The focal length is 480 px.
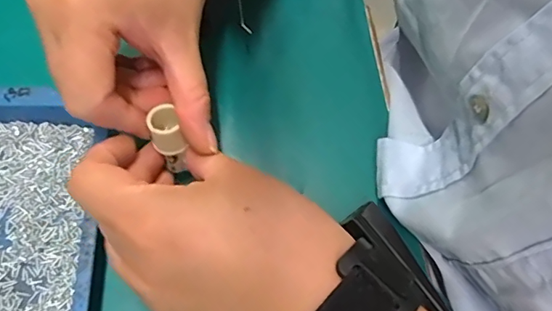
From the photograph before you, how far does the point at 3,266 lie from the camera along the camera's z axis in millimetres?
256

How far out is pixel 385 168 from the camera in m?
0.268

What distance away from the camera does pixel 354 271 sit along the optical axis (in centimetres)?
18.7

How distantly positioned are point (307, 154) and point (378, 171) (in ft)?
0.150

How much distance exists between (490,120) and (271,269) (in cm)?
10.8

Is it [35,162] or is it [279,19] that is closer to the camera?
[35,162]

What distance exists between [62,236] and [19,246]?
0.074 feet

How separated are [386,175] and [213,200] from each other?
11.0 cm

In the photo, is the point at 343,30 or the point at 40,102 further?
the point at 343,30

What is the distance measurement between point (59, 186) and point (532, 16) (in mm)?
244

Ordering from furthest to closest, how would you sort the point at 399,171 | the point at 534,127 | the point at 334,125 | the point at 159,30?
1. the point at 334,125
2. the point at 399,171
3. the point at 159,30
4. the point at 534,127

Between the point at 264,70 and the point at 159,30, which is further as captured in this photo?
the point at 264,70

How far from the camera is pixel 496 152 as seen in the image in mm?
198

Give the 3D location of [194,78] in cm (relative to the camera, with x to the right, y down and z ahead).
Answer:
(-4.0, -3.7, 23.5)

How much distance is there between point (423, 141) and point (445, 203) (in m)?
0.059

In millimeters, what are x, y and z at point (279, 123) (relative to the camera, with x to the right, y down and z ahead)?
(2, -20, 304)

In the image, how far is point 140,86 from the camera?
9.99 inches

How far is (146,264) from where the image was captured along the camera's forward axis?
188 mm

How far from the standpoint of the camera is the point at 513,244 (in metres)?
0.180

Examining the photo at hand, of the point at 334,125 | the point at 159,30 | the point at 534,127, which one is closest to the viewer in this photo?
the point at 534,127

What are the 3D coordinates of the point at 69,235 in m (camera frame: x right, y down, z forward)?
(-0.115, 0.045, 0.266)

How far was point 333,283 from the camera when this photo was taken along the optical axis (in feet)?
0.612

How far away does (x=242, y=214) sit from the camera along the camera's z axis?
19.2cm
